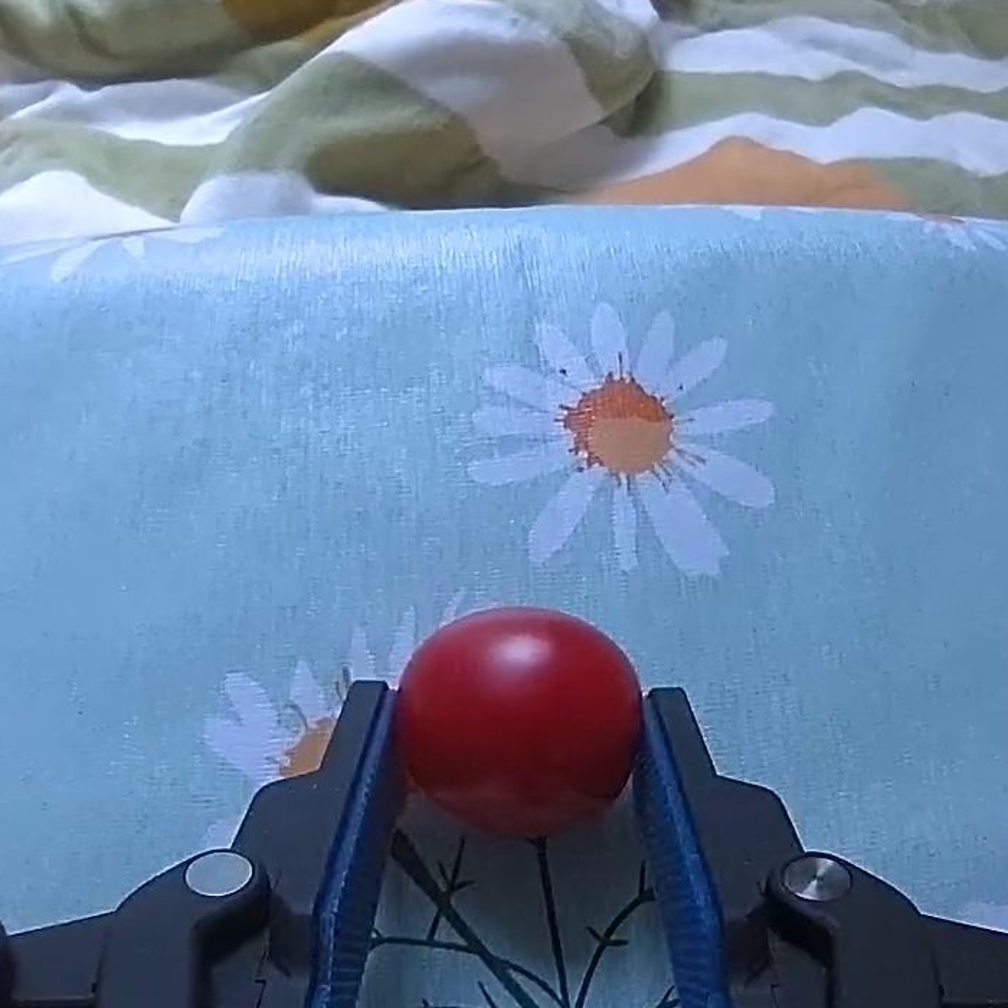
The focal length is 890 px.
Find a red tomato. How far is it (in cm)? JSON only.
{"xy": [513, 704], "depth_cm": 10.7}
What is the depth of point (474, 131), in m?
0.375
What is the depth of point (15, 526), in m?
0.139
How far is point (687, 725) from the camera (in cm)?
10.9
